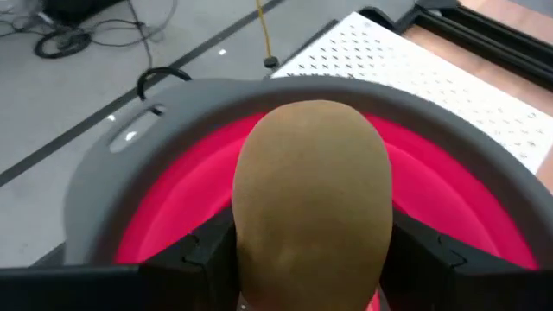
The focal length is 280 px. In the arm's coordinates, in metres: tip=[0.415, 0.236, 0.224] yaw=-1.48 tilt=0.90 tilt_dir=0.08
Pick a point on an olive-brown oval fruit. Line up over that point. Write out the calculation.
Olive-brown oval fruit: at (312, 194)
Spot straight below the gripper: (304, 207)
Gap right in the image ≈ -0.002 m
Gap up in the image ≈ -0.012 m, ignoring height (the point only appears above the landing spot because of the viewpoint)
Image right, in the arm's axes = (cos(yaw), sin(yaw)) = (cos(-1.48), sin(-1.48)) = (0.091, -0.996)
Image up, in the arm's axes = (-sin(yaw), cos(yaw)) = (0.996, 0.091)
Move = gap right × image right + gap up × image up = -0.002 × (0.091, -0.996) + (-0.012) × (0.996, 0.091) = (-0.012, 0.001) m
Target = tip + move = (0.415, 0.236) + (-0.012, 0.001) = (0.403, 0.237) m
Distance to move = √((-0.012)² + 0.001²) = 0.012 m
Lined up to begin with (within 0.02 m)? 0.012 < 0.02, so yes
